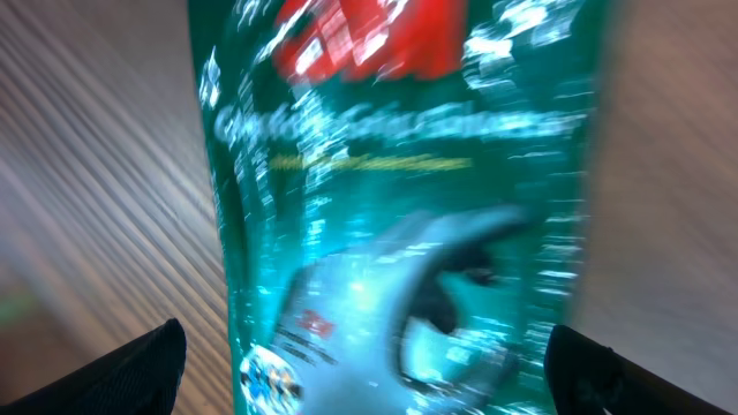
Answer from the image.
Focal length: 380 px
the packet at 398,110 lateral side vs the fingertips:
right
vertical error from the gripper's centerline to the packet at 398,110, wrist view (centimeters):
up by 4.9
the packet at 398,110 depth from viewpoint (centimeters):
12.0
